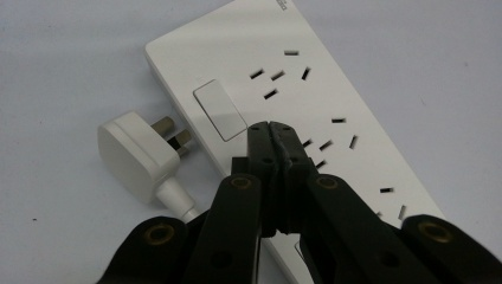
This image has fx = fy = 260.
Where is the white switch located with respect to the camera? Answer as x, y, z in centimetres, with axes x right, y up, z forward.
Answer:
(-2.0, 2.3, 12.7)
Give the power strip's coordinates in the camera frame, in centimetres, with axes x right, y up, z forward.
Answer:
(-0.2, 3.8, 13.3)
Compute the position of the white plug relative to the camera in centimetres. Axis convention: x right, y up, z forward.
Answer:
(-4.5, -0.6, 10.5)
